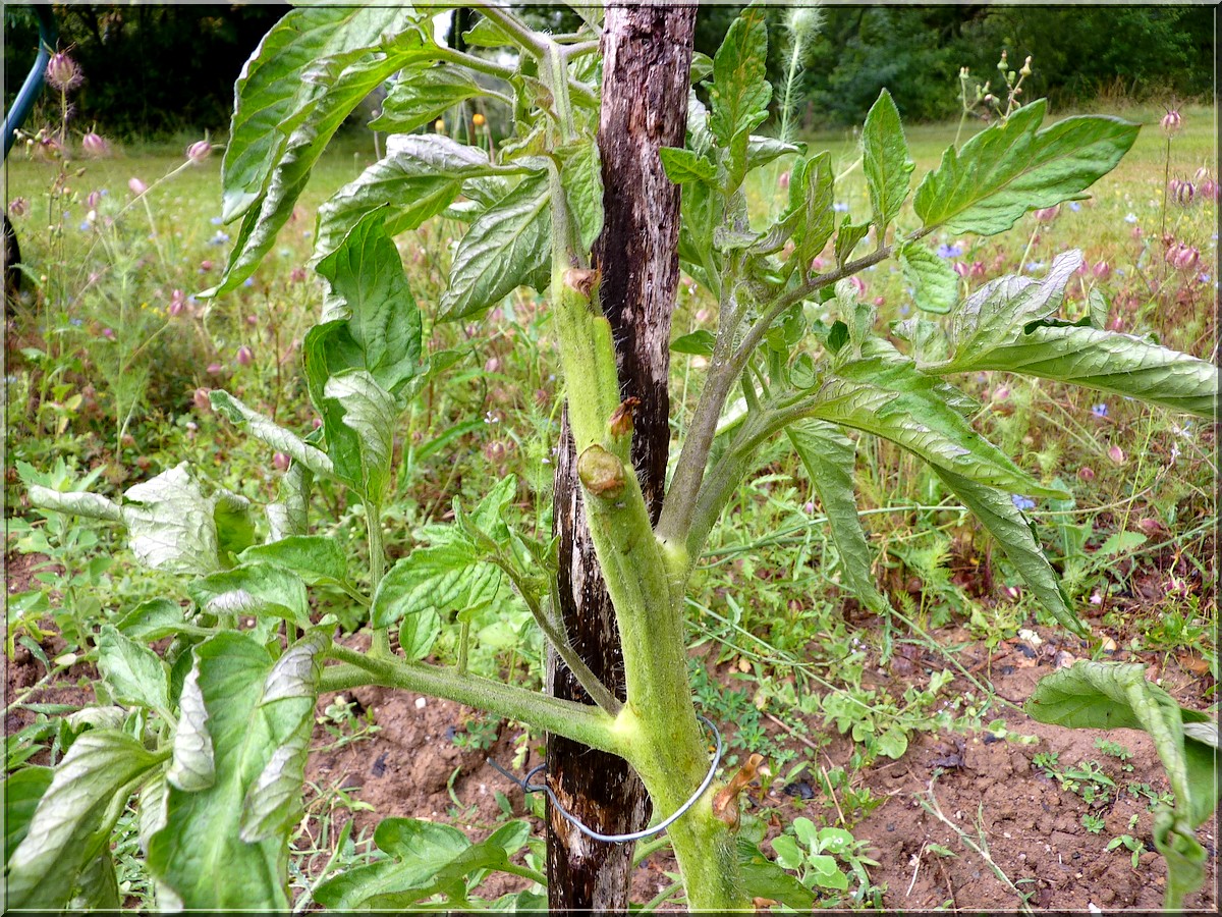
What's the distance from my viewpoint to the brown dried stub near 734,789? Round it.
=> Approximately 26 cm
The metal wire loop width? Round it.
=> Approximately 6 cm
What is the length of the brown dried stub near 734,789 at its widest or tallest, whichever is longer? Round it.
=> Approximately 2 cm
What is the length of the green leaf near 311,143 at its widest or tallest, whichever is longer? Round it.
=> Approximately 8 cm
